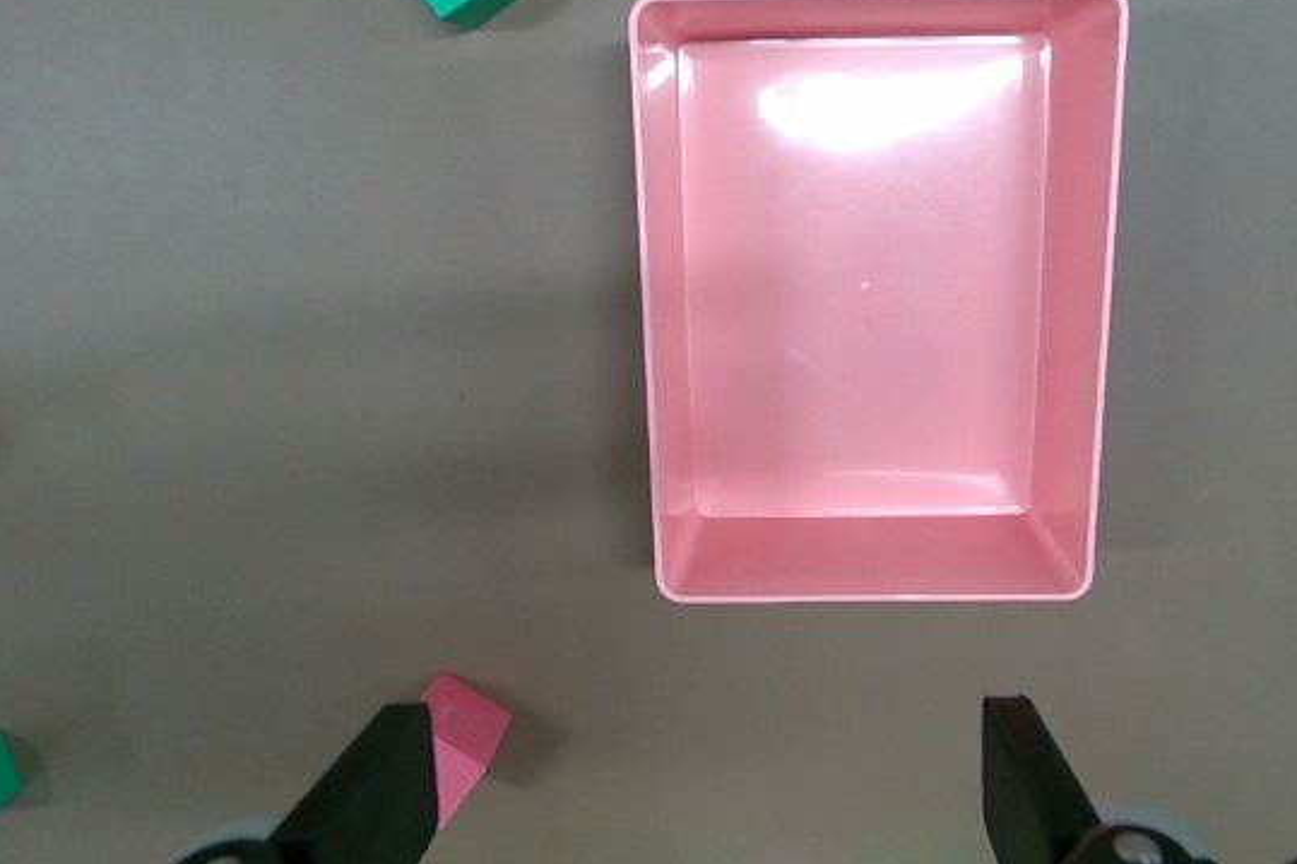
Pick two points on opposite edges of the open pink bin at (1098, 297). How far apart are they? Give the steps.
Actual size ≈ 24.4 cm
Opposite edges: (643, 297), (1110, 292)
Apparent size = √((1110 − 643)² + (297 − 292)²) = 467 px
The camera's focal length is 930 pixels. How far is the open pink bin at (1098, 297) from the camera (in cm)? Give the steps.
Distance = focal length × actual size ÷ apparent size = 930 × 24.4 ÷ 467 = 48.6 cm
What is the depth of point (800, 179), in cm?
56.3
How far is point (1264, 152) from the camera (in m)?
0.549
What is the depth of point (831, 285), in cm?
57.7
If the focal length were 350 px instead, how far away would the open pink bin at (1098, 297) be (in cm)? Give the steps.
Distance = focal length × actual size ÷ apparent size = 350 × 24.4 ÷ 467 = 18.3 cm
